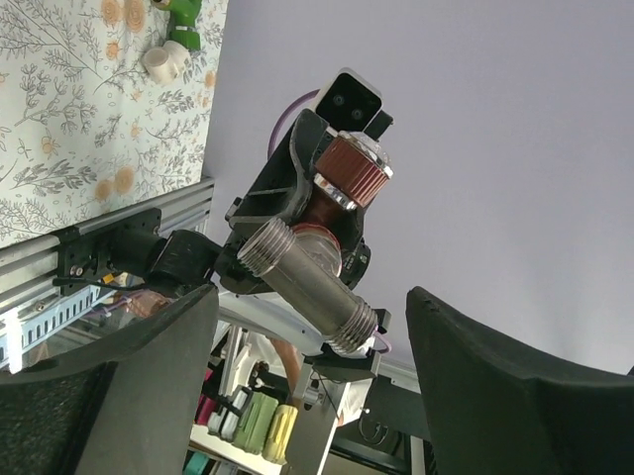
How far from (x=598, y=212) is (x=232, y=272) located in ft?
2.25

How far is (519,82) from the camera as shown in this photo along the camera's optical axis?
65.9 cm

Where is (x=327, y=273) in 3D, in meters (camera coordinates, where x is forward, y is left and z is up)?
(0.133, -0.003, -0.011)

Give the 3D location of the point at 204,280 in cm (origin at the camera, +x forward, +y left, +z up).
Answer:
(50.1, 14.9, -4.9)

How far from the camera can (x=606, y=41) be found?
0.62 m

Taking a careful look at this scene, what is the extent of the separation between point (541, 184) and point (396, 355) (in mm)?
469

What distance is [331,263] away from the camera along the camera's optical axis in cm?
17.5

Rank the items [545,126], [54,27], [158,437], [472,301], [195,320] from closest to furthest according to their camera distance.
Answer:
[158,437] < [195,320] < [54,27] < [545,126] < [472,301]

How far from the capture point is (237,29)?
0.70 m

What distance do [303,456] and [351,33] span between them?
102.9 cm

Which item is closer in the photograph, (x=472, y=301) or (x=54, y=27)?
(x=54, y=27)

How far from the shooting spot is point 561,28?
2.045 feet

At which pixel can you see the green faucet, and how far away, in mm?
(180, 22), 505 mm

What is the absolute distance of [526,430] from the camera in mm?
63

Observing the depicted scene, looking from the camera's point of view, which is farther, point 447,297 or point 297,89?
point 447,297

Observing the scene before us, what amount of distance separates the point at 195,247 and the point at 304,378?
0.64m

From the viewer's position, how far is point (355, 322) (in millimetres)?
134

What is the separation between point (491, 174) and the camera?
0.71m
